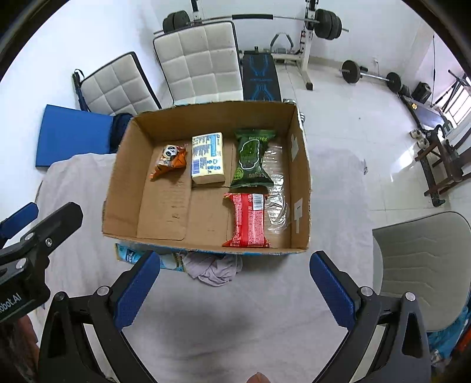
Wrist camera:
quick one: in the image, would the red packet located at (247,219) go down or up to get to the green pouch?
Answer: up
If the yellow pack located at (207,158) marks the destination, how far should the orange panda snack bag located at (171,161) travel left/right, up/down and forward/back as the camera sees it? (in centimeters)
Answer: right by 7.0 centimeters / up by 0.3 centimeters / forward by 0.2 centimeters
Against the crumpled lilac cloth located at (213,270), is the open cardboard box located at (124,177) positioned right or left in this shot?
Answer: left
Toward the light-blue packet located at (129,255): must the green pouch shift left or right in the frame?
Answer: left
The open cardboard box located at (124,177) is the target. Which way does the red packet located at (247,219) have to move in the image to reach it, right or left?
Answer: left
To bring the crumpled lilac cloth located at (213,270) over to the green pouch, does the robot need to move it down or up in the image?
Answer: up
